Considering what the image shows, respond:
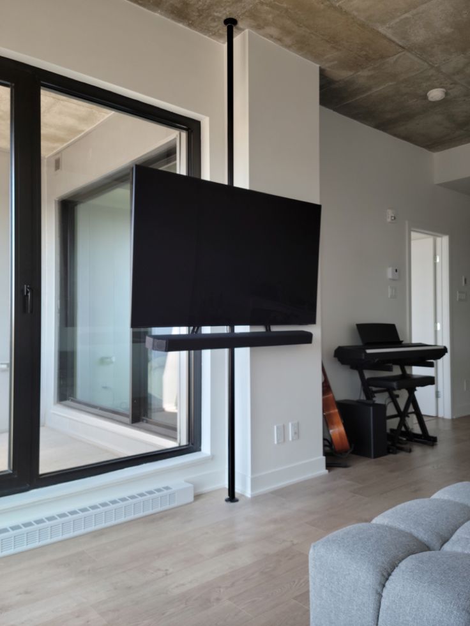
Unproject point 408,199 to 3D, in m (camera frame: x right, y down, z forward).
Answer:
(1.80, -1.18, 5.45)

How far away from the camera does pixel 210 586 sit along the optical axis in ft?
7.10

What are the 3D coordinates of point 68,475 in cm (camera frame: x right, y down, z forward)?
(-91, 88, 286)

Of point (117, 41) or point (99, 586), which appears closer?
point (99, 586)

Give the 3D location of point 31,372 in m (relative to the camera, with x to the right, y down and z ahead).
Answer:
(-1.06, 0.31, 2.74)

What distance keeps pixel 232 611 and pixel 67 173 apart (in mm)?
2340

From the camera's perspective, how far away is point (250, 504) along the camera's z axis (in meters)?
3.14

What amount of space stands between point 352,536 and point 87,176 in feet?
8.02

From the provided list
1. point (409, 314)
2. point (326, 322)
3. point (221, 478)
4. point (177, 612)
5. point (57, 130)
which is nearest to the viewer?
point (177, 612)

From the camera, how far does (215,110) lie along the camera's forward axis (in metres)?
3.47

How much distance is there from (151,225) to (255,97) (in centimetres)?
136

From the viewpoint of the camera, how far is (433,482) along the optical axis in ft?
11.8

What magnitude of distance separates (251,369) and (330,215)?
1884 mm

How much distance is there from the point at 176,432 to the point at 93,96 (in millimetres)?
2103

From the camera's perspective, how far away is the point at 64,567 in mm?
2332

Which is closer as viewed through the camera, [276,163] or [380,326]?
[276,163]

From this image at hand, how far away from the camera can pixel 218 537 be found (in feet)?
8.70

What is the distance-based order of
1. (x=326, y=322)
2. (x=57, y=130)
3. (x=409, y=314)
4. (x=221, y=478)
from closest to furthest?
(x=57, y=130)
(x=221, y=478)
(x=326, y=322)
(x=409, y=314)

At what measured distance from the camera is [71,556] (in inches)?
96.3

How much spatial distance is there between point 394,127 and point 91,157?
324 cm

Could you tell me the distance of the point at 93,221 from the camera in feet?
10.3

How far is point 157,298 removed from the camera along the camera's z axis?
2.71 metres

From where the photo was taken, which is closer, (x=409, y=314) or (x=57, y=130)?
(x=57, y=130)
